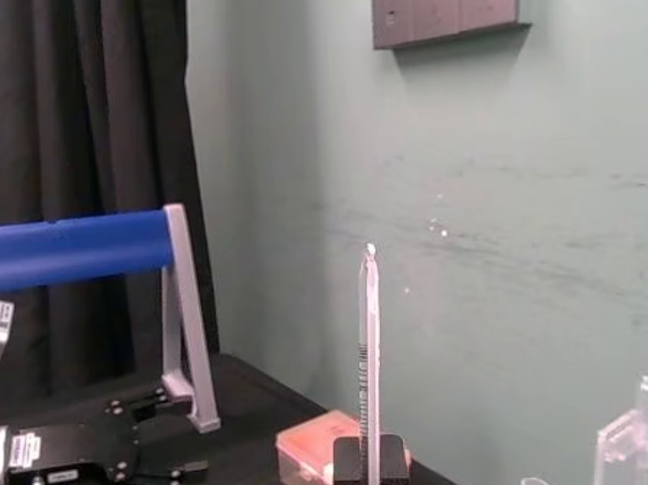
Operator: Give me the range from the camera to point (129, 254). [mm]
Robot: About 673 millimetres from the camera.
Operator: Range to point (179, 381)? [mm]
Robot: Estimated at 806 millimetres.
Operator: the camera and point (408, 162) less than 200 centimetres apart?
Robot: Yes.
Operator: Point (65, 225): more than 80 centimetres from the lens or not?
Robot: No.
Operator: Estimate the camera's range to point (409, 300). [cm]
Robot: Estimated at 98.0 centimetres.
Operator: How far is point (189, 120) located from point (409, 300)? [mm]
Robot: They're about 511 millimetres apart.
